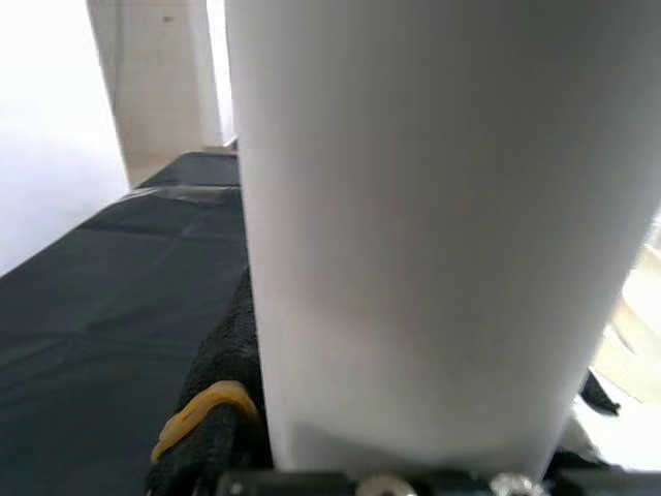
From the lens, the spot at pixel <334, 445> is about 67 mm away.
The distance from the camera to the spot at pixel <427, 309> is 51 mm.
Taking depth into account, the spot at pixel <489, 316> and the spot at pixel <419, 390> are 15 mm apart.
Seen from the camera, the spot at pixel <419, 390> lies at a depth of 58 mm.
